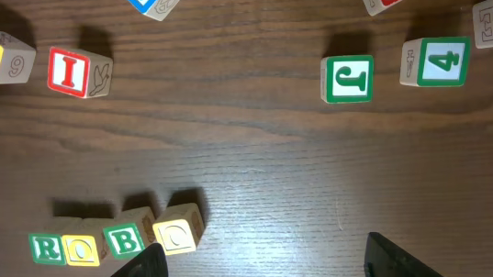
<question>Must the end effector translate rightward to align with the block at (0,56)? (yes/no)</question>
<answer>no</answer>
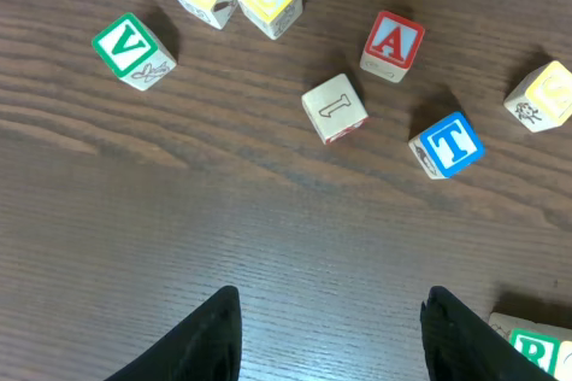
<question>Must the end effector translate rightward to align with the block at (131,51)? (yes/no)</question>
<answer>no</answer>
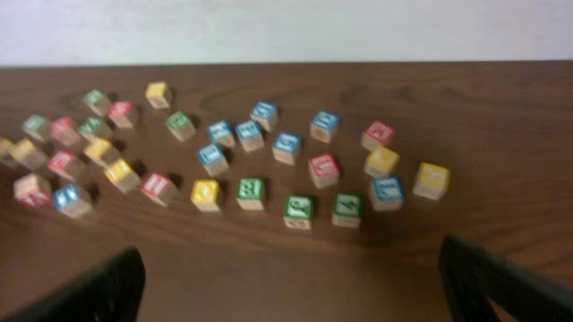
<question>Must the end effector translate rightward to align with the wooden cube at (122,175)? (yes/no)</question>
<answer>no</answer>
